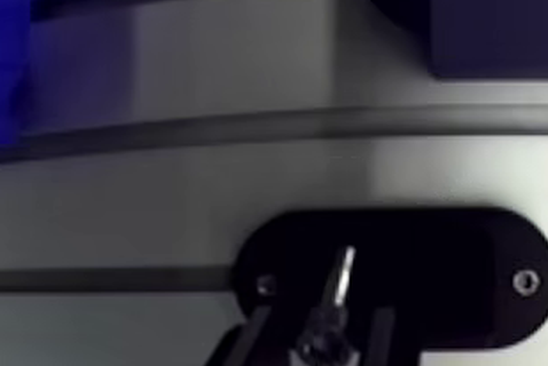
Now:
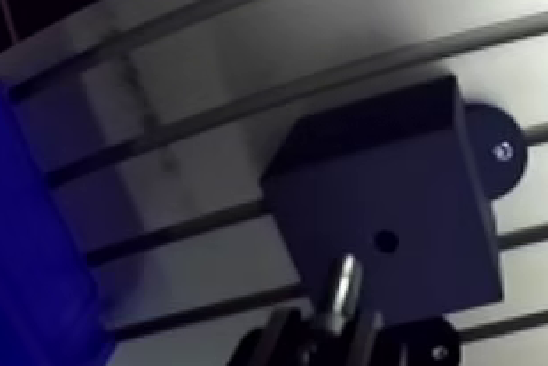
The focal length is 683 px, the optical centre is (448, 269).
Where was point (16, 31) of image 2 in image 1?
hidden
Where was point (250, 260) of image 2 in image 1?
[275, 57]
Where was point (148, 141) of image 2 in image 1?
out of view
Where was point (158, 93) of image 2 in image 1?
out of view
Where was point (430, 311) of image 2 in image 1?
out of view
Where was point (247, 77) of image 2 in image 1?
out of view
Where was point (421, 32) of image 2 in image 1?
out of view
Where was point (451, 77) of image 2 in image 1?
out of view
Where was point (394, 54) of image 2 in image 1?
out of view
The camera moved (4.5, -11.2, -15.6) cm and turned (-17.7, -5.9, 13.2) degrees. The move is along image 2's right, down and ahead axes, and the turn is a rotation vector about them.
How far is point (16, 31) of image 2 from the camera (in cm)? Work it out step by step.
Same point in image 1: hidden, so can't triangulate
Depth ≈ 117.2 cm
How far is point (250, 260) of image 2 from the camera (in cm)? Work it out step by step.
Same point in image 1: (275, 57)
Lens distortion: too large to triangulate
Depth ≈ 33.8 cm
